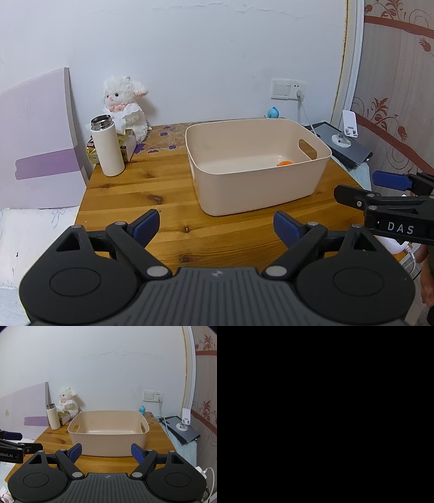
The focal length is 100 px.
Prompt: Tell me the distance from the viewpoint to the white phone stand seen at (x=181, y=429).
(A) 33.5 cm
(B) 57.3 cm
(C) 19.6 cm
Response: B

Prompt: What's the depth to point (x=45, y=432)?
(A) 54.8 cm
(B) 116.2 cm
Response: A

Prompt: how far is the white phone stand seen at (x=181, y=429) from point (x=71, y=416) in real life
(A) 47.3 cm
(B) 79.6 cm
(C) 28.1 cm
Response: B

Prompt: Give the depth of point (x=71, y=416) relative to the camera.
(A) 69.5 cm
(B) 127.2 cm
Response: A

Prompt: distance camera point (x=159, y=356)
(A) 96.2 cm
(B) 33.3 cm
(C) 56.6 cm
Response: C

